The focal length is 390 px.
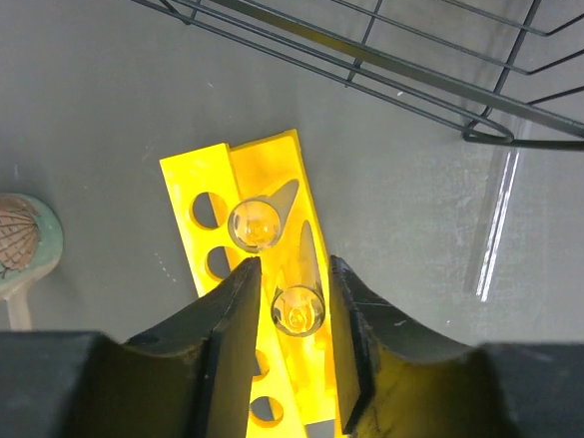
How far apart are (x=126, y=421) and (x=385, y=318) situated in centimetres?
6.0

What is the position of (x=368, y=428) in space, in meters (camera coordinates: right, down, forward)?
(0.013, 0.036, 0.067)

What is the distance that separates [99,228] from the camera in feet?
1.042

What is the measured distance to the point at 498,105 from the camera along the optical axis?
149mm

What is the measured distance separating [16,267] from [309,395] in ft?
0.753

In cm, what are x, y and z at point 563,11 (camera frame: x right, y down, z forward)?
(19.6, -15.0, 27.8)

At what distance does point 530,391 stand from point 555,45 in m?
0.335

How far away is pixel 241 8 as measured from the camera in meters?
0.147

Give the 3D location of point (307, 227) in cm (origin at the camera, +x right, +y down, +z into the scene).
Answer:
(1.2, 0.6, 28.5)

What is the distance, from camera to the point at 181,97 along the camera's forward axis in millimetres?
299

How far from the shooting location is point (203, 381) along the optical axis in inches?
2.42

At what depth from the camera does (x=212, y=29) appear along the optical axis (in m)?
0.288

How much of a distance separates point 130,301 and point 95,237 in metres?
0.060

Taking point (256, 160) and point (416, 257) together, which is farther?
point (416, 257)

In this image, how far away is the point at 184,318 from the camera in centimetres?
8.9

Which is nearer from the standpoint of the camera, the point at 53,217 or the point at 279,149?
the point at 279,149

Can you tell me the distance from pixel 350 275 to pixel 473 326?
9.58 inches

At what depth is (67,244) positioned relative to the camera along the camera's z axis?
321 mm

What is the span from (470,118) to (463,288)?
13.2 cm

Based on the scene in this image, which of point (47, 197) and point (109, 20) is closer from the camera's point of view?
point (109, 20)

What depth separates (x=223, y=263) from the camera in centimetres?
31.6
